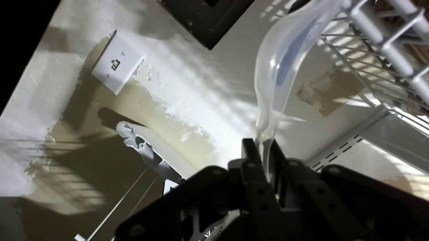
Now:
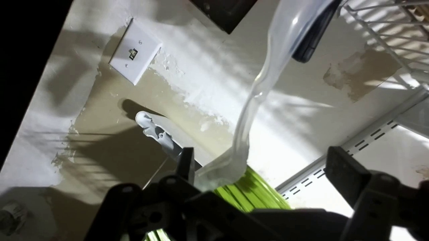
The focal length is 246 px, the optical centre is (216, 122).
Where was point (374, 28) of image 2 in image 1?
[340, 51]
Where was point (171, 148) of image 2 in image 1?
[151, 158]
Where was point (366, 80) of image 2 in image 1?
[335, 97]
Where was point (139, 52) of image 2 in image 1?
[122, 63]
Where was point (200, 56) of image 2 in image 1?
[182, 69]
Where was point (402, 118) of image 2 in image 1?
[366, 133]
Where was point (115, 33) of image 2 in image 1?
[98, 44]
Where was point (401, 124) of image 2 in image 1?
[365, 139]
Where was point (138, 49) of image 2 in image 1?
[120, 60]
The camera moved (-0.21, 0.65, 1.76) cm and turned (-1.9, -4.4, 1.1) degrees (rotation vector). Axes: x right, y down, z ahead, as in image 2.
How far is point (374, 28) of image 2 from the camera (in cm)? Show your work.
Match in image 1: (340, 51)
Lens distortion: small
Without the rotation = (340, 51) rotated by (1.9, 4.4, -1.1) degrees = (365, 36)
Shift in x = 365 − 374 = -9 px, too small to triangulate
Depth ≈ 38.4 cm
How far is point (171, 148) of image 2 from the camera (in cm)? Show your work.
Match in image 1: (151, 158)
Lens distortion: small
Without the rotation = (151, 158) rotated by (1.9, 4.4, -1.1) degrees = (172, 150)
Shift in y = 150 − 148 = 2 px, too small to triangulate
Depth ≈ 47.4 cm
